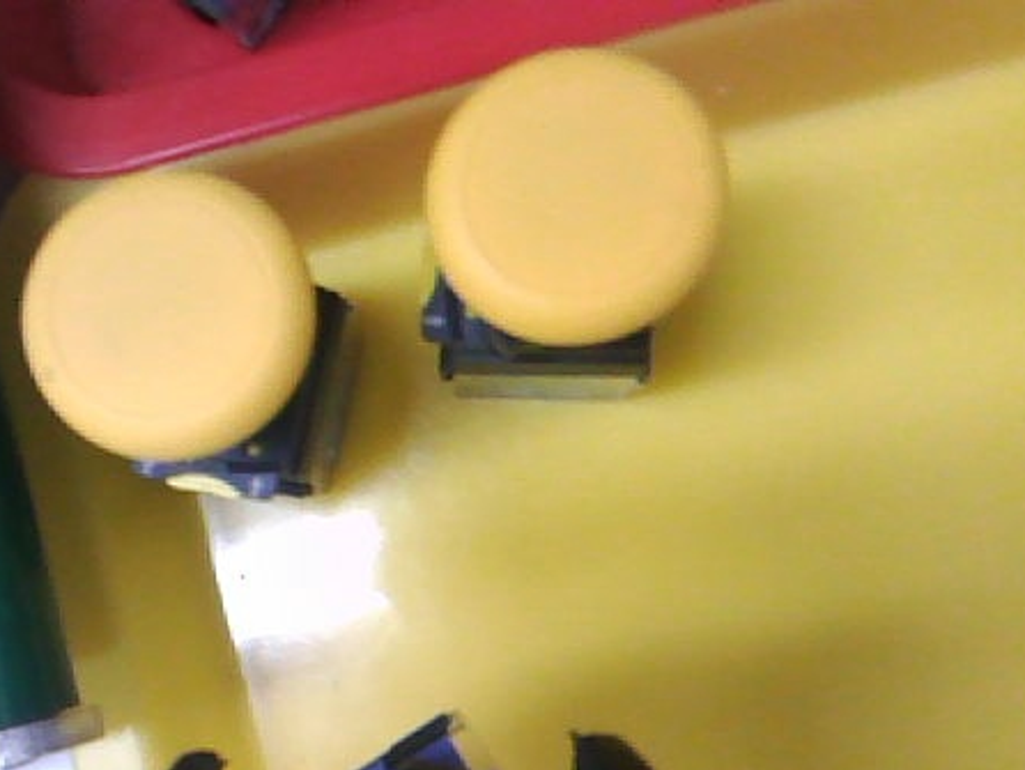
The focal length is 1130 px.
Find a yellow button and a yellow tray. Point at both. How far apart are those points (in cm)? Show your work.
Yellow button: at (577, 171), depth ≈ 14.4 cm
Yellow tray: at (823, 568), depth ≈ 21.3 cm
Gap across the image ≈ 7.8 cm
Depth gap = 21.3 − 14.4 = 6.9 cm
Straight-line distance = √(gap across the image² + depth gap²) = √(7.8² + 6.9²) = 10.4 cm
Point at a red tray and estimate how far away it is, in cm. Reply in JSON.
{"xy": [67, 86], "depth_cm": 21.5}
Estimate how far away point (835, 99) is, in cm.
21.6
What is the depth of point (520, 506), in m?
0.218
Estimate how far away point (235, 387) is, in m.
0.145
